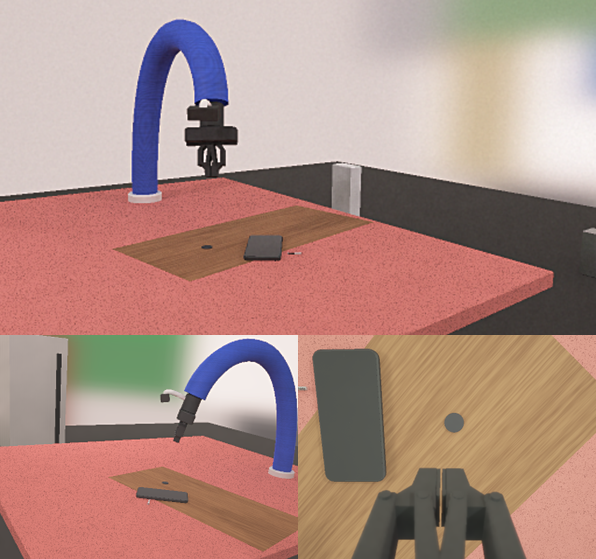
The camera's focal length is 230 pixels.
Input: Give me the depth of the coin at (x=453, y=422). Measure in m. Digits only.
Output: 0.247
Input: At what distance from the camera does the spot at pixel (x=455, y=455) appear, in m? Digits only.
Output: 0.257
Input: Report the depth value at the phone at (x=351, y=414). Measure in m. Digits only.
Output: 0.241
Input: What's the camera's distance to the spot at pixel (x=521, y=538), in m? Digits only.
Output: 0.276
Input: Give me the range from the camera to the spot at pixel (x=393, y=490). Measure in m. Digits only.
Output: 0.267
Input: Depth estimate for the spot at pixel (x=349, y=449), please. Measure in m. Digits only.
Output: 0.249
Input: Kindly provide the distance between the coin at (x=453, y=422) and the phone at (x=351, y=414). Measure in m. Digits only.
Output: 0.111
